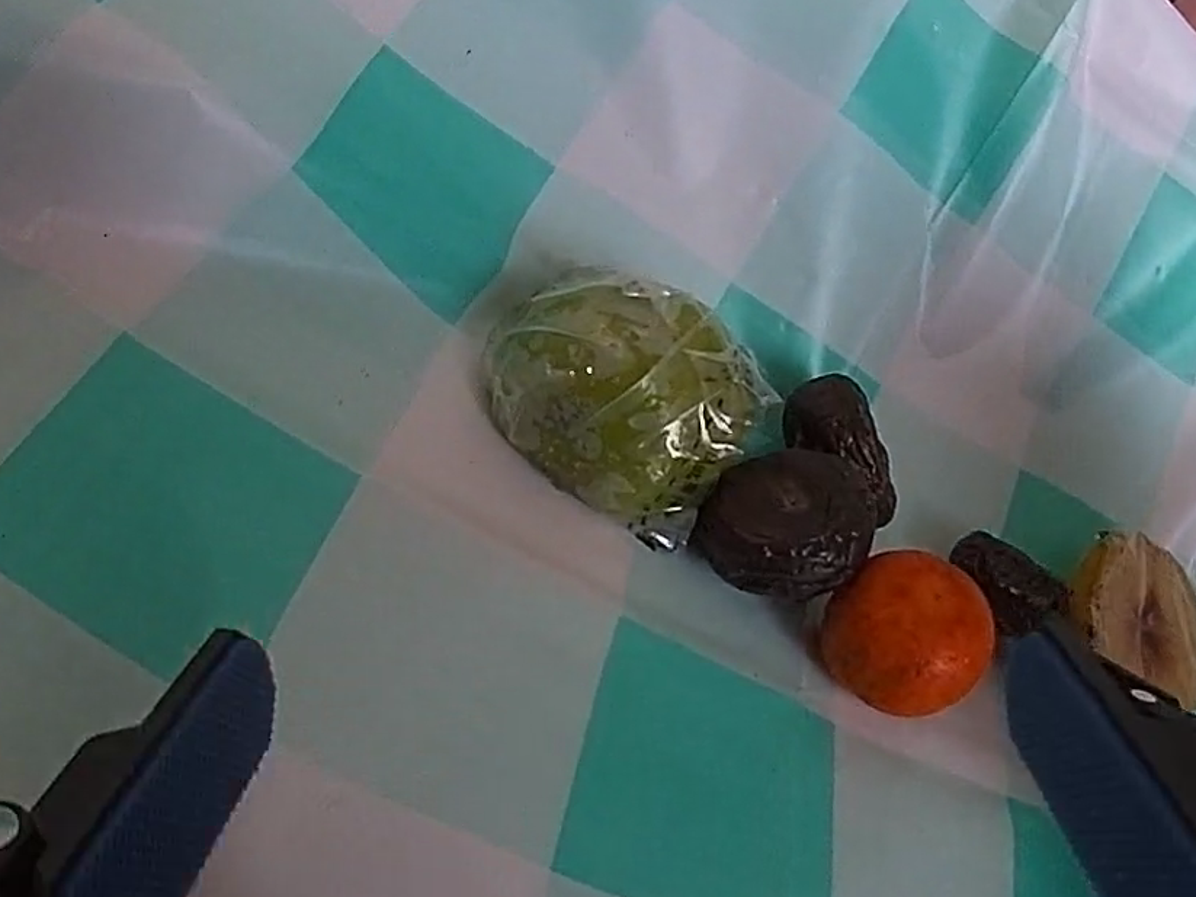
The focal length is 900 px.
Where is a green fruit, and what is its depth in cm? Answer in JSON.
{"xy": [618, 384], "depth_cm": 18.5}
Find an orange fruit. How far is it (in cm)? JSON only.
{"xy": [908, 627], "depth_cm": 18.0}
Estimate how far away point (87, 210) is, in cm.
15.8
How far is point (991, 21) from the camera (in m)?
0.242
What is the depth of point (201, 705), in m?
0.087
